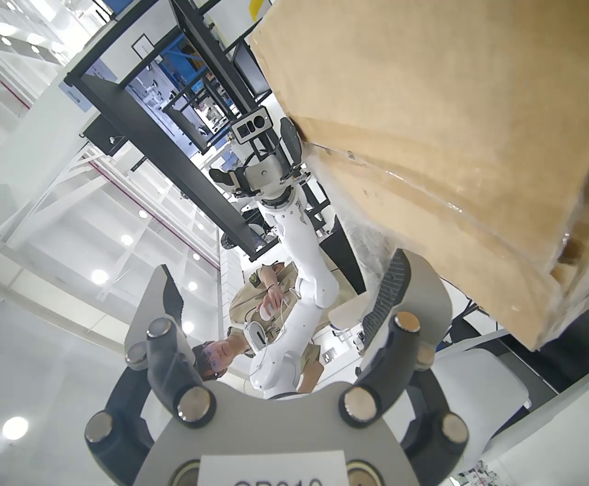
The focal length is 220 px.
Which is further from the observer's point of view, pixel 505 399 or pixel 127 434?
pixel 505 399

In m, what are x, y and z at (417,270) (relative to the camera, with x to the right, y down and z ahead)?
(0.052, 0.010, 0.088)

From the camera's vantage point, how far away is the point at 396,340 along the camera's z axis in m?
0.07

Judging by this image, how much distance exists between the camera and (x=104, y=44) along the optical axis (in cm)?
48.1

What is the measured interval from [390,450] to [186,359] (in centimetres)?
6.2

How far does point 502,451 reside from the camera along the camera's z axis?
1.163 feet

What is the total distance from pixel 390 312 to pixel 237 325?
996 mm

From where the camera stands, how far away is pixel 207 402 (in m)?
0.06

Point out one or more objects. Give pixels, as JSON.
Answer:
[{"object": "box", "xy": [413, 138]}]

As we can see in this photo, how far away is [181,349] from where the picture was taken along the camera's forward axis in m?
0.07

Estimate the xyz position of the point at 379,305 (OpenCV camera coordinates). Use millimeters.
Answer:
(40, 27, 96)

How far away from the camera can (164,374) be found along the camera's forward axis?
0.07 m

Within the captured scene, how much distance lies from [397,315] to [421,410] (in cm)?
3.1

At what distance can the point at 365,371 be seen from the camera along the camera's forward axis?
0.07 meters

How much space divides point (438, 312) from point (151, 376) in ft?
0.32

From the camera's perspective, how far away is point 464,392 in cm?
41.4

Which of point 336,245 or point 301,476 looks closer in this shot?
point 301,476

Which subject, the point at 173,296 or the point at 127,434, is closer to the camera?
the point at 127,434
